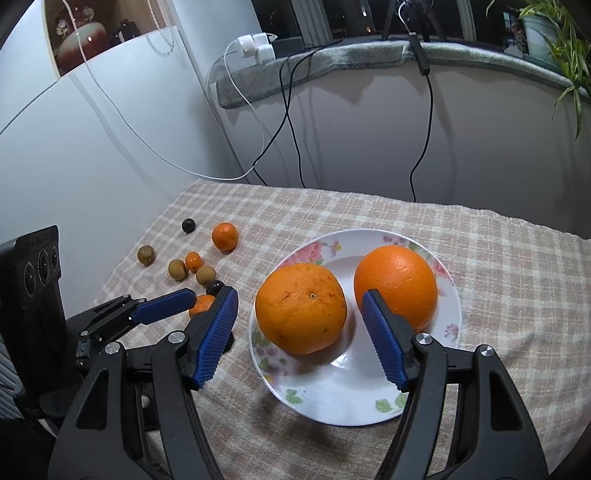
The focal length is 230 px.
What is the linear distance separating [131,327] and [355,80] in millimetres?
447

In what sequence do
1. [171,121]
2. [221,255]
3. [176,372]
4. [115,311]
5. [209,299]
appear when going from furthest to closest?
[171,121] → [221,255] → [209,299] → [115,311] → [176,372]

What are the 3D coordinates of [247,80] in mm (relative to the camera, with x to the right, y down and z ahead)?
(-102, -333, 400)

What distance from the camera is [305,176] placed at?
0.554 metres

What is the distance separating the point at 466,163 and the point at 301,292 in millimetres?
382

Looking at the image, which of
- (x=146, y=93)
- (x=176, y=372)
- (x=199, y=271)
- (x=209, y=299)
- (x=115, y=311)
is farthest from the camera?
(x=146, y=93)

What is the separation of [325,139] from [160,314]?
0.428 m

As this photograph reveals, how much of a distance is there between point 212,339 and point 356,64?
0.396 m

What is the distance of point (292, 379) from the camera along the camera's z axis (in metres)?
0.160

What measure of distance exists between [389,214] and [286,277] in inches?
6.83

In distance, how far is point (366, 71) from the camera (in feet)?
0.964

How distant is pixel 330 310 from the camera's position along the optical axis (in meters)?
0.160

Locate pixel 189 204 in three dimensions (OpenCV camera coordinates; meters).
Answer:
(-0.216, -0.072, 0.440)

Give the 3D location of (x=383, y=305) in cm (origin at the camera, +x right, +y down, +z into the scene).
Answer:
(4.0, 3.0, 9.8)

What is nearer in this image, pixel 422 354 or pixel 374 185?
pixel 422 354

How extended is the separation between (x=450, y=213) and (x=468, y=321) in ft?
0.469

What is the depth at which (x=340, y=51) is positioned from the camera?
27.9cm

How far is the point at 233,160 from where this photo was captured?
618 mm

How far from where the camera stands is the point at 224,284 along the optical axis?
261 millimetres

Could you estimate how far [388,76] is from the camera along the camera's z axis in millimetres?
284

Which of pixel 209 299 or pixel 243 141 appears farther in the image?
pixel 243 141

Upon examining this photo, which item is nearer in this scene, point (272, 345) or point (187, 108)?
point (272, 345)

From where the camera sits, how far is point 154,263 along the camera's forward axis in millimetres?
345
